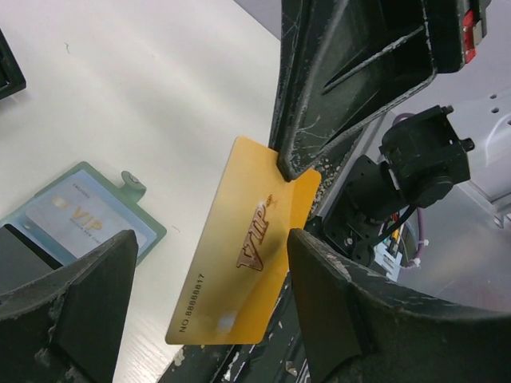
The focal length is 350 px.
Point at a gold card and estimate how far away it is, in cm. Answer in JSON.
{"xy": [261, 205], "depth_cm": 13.9}
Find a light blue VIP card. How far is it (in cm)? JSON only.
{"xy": [82, 209], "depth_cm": 28.9}
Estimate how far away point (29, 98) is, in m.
0.335
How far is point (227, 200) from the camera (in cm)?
13.0
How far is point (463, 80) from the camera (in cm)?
58.8
